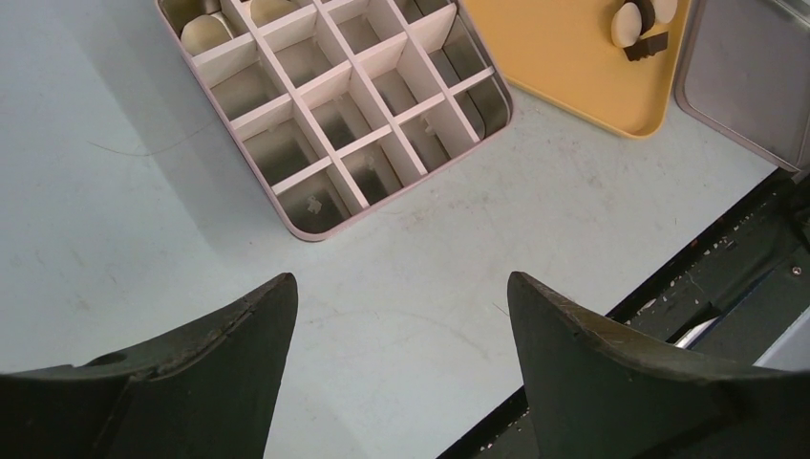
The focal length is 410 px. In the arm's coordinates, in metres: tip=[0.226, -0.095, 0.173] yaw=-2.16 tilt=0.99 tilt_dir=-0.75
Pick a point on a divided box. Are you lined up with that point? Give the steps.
Divided box: at (411, 181)
Going straight down, the gripper lands at: (350, 273)
Gap right in the picture ≈ 0.038 m
Gap up in the picture ≈ 0.067 m
Picture right, in the arm's axes = (cos(yaw), sin(yaw)) = (cos(-2.16), sin(-2.16)) = (-0.556, -0.831)
Picture up, in the arm's axes = (-sin(yaw), cos(yaw)) = (0.831, -0.556)
Move = gap right * picture right + gap up * picture up = 0.038 * (-0.556, -0.831) + 0.067 * (0.831, -0.556) = (0.035, -0.069) m
Goal = tip + move = (0.226, -0.095) + (0.035, -0.069) = (0.261, -0.164) m
Length of the move = sqrt(0.035^2 + (-0.069)^2) = 0.077 m
Lined up (within 0.02 m)? 0.077 >= 0.02, so no
